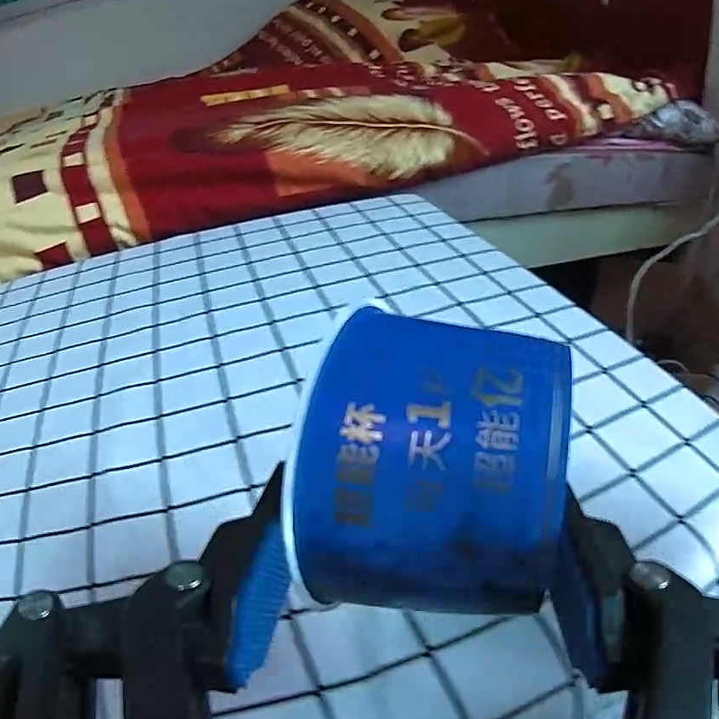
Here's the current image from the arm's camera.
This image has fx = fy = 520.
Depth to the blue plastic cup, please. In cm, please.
9.4
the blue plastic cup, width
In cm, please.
5.2
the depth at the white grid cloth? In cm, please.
28.2
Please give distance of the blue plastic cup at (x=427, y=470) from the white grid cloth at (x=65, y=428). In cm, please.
29.8
